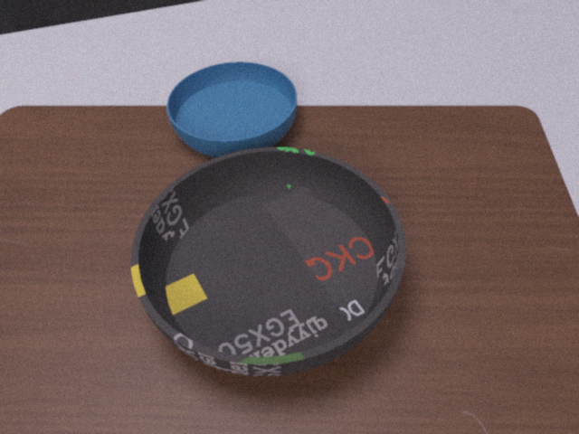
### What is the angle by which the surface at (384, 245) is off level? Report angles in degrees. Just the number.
64

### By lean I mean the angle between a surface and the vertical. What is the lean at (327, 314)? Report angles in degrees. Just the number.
90

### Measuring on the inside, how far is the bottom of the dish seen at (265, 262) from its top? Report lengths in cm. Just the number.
2.6

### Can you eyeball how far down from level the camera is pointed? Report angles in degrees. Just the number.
49

